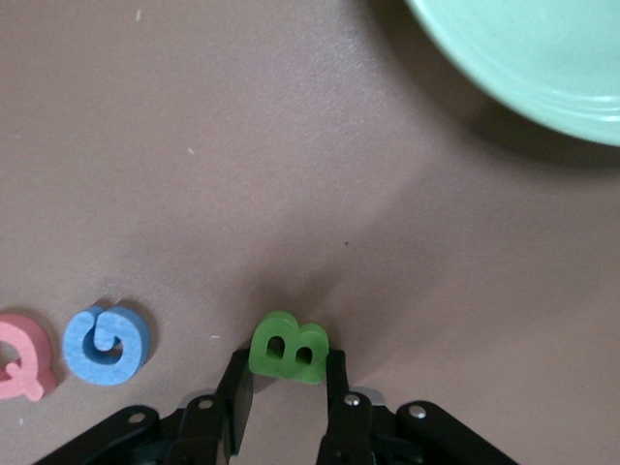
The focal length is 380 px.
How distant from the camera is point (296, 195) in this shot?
14.8 centimetres

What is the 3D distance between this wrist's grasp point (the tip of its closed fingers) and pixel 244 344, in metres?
0.023

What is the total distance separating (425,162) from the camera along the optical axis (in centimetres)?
14.7

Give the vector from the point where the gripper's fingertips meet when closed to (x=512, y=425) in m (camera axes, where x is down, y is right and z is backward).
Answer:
(0.025, 0.099, 0.000)

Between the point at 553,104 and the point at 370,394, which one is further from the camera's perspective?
the point at 370,394

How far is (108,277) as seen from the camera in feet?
0.496

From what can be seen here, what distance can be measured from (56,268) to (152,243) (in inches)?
1.61

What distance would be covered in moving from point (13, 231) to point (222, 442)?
0.396 ft

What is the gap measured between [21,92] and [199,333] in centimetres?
11.5

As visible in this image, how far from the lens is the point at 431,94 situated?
0.468ft

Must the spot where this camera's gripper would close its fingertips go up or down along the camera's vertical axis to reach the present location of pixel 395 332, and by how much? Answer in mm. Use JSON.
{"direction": "up", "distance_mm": 18}

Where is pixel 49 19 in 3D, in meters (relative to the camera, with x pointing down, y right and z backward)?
(-0.080, -0.097, -0.138)

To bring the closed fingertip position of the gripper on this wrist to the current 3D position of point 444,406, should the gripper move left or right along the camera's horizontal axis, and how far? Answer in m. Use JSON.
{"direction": "right", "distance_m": 0.068}

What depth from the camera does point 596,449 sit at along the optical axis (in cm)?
16.6

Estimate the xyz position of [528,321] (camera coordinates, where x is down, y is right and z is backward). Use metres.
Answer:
(0.037, 0.091, -0.157)

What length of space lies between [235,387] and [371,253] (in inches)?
2.81

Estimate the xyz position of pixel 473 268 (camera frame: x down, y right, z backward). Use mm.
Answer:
(14, 66, -153)

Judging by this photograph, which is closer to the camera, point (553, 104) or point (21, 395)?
point (553, 104)

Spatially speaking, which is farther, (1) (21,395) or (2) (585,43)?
(1) (21,395)

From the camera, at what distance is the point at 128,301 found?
0.153m

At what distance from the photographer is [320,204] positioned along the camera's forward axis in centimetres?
14.9

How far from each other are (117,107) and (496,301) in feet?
0.559

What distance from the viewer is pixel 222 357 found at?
157 millimetres

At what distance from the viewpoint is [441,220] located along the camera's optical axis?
0.492 ft

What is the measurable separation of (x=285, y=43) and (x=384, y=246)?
87mm
